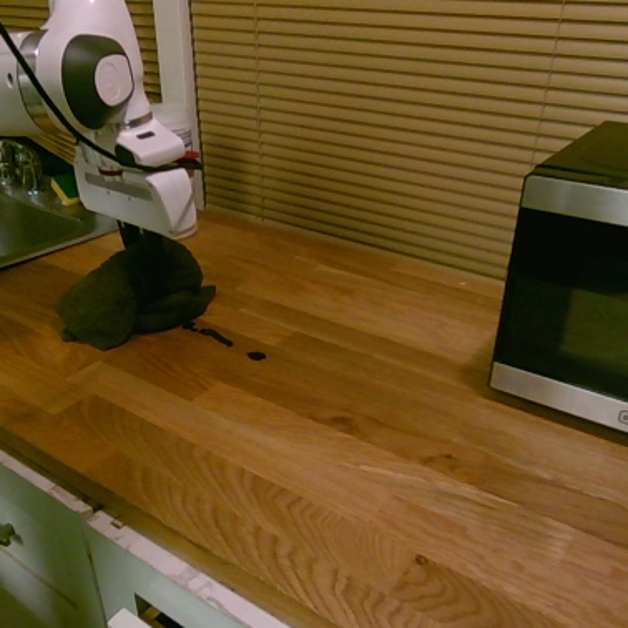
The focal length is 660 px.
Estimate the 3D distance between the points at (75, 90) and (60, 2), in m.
0.107
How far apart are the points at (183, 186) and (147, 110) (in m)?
0.094
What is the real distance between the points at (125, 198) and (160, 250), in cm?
7.7
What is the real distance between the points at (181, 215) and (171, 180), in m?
0.039
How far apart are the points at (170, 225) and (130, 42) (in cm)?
19.0
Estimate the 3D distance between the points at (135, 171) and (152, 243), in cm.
10.8
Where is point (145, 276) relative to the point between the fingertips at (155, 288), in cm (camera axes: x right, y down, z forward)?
-1.1, -1.4, -0.9
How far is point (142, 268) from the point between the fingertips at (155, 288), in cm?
3.2
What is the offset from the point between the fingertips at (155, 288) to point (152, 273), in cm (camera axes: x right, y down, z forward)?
0.3, -1.5, -3.4
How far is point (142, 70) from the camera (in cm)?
71.2
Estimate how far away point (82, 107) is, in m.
0.611
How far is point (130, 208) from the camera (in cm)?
77.3
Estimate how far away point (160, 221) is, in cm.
73.9
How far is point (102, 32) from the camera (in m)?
0.635
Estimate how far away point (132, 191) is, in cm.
75.8
